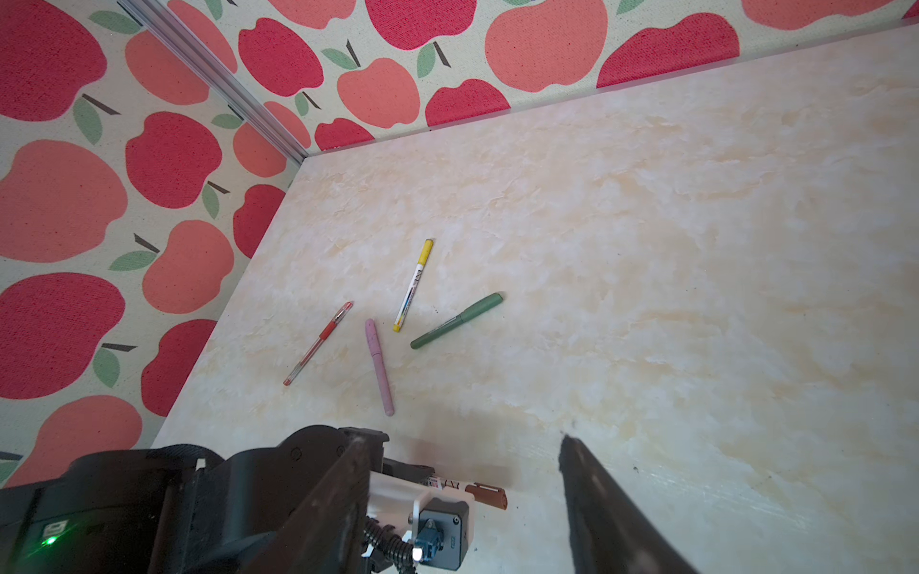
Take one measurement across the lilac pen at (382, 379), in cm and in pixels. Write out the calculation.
Physical span ≈ 13.7 cm
Edges: (367, 319), (391, 415)
Span in pixels = √((391 - 367)² + (415 - 319)²) = 99 px
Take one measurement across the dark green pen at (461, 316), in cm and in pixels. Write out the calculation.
Physical span ≈ 13.6 cm
Edges: (411, 345), (500, 295)
Span in pixels = √((500 - 411)² + (345 - 295)²) = 102 px
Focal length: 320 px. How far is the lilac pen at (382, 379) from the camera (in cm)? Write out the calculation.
Depth = focal length · physical span / span in pixels = 320 · 13.7 / 99 = 44.3 cm
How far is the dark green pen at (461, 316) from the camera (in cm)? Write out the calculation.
Depth = focal length · physical span / span in pixels = 320 · 13.6 / 102 = 42.7 cm
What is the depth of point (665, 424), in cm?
29.1
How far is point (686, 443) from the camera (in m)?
0.28
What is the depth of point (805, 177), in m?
0.33
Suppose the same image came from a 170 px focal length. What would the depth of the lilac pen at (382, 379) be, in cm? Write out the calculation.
Depth = focal length · physical span / span in pixels = 170 · 13.7 / 99 = 23.5 cm
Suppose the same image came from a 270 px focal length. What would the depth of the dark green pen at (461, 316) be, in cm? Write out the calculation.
Depth = focal length · physical span / span in pixels = 270 · 13.6 / 102 = 36.0 cm
